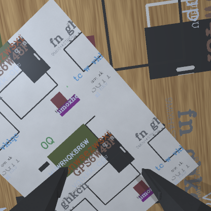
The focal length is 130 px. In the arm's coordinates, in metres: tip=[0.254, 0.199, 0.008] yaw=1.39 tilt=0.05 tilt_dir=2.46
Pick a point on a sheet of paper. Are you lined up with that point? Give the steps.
Sheet of paper: at (69, 123)
Spot straight below the gripper: (97, 138)
Offset right in the picture: about -0.037 m
Offset up in the picture: about 0.019 m
Picture right, in the arm's axes = (cos(yaw), sin(yaw)) = (cos(1.39), sin(1.39)) = (0.180, 0.984)
Picture up, in the arm's axes = (-sin(yaw), cos(yaw)) = (-0.984, 0.180)
Move = offset right * picture right + offset up * picture up = -0.037 * (0.180, 0.984) + 0.019 * (-0.984, 0.180) = (-0.025, -0.033) m
New position = tip + move = (0.254, 0.199) + (-0.025, -0.033) = (0.229, 0.166) m
Length of the move = sqrt((-0.025)^2 + (-0.033)^2) = 0.041 m
Lined up (within 0.02 m)? 0.041 >= 0.02, so no
